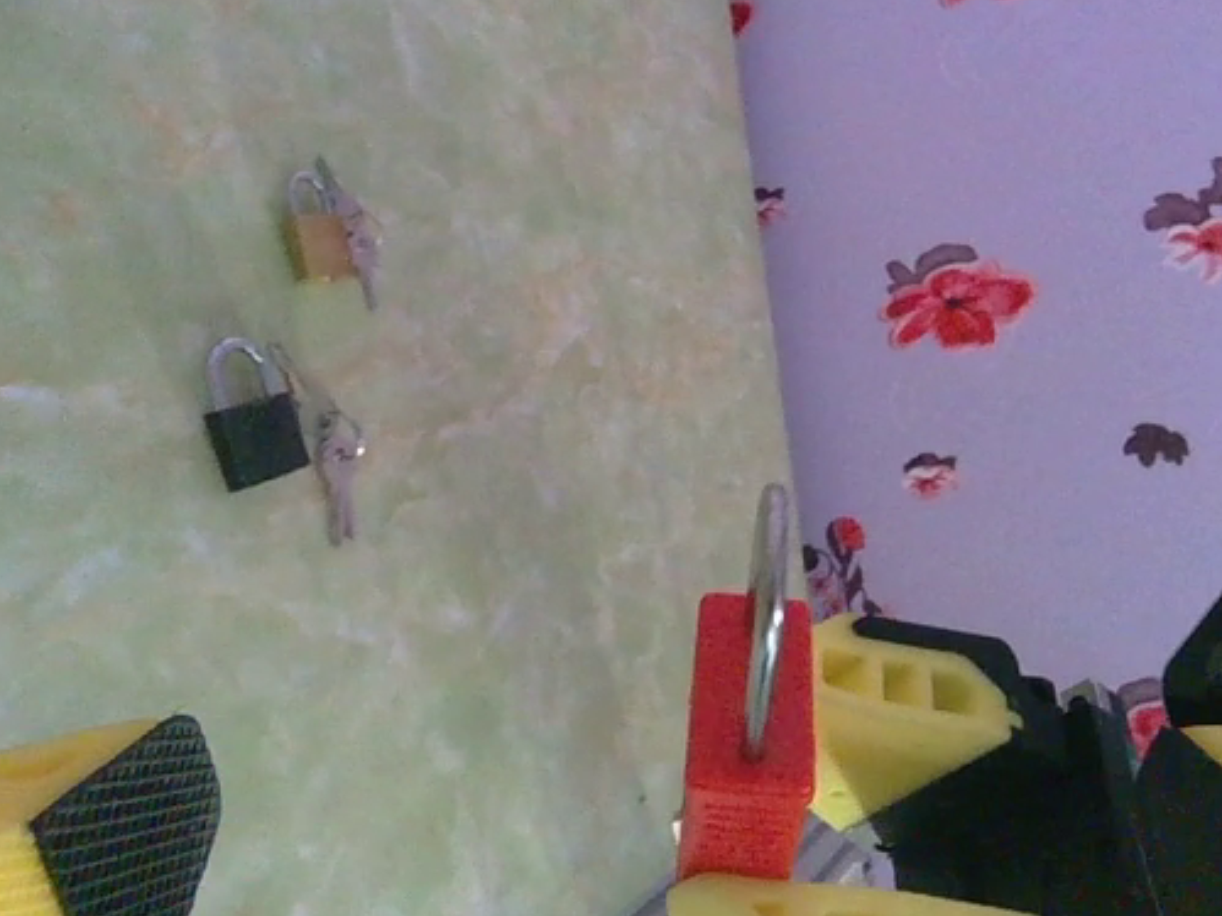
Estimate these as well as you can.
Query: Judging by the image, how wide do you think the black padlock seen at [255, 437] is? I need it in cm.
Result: I'd say 3.0 centimeters.
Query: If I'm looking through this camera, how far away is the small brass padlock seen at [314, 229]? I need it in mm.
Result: Roughly 368 millimeters.
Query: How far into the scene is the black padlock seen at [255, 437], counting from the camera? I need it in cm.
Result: It's roughly 32.8 centimeters from the lens.
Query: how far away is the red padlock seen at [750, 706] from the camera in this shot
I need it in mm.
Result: Looks like 148 millimeters.
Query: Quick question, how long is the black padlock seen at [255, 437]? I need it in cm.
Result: Maybe 5.0 centimeters.
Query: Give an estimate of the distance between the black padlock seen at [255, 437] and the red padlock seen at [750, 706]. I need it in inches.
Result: Around 9.4 inches.
